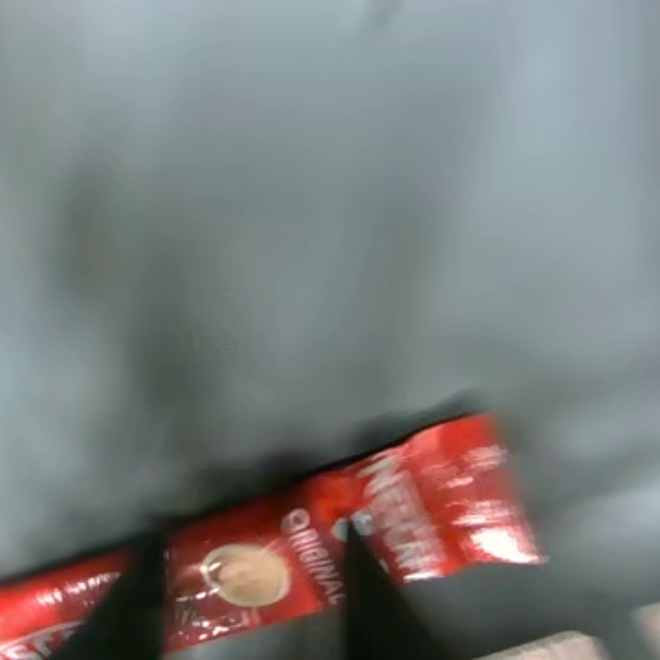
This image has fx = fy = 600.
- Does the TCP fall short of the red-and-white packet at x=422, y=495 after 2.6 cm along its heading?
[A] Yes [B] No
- [B] No
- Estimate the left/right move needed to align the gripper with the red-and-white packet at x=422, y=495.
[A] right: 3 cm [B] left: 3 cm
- [A] right: 3 cm
